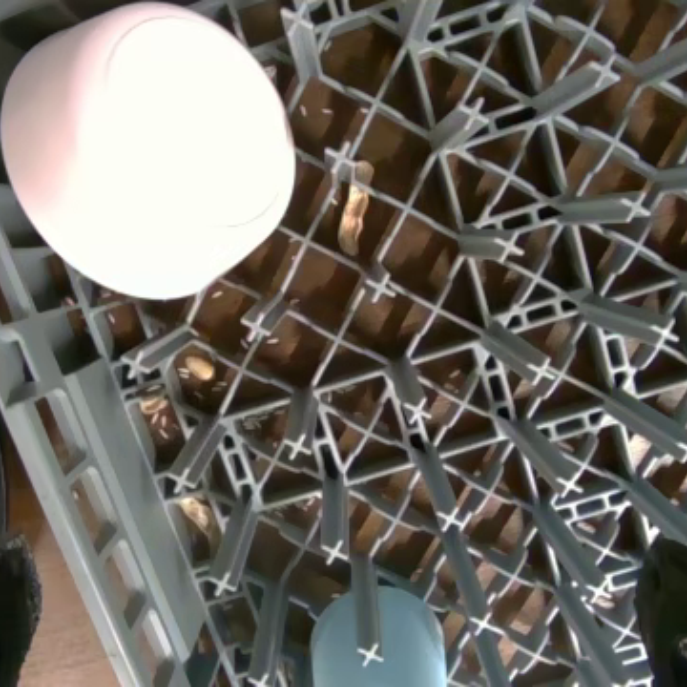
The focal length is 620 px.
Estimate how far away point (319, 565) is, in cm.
36.1
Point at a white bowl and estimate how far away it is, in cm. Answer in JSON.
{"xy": [149, 159], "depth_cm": 22.3}
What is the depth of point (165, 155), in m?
0.227
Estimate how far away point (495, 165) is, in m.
0.319
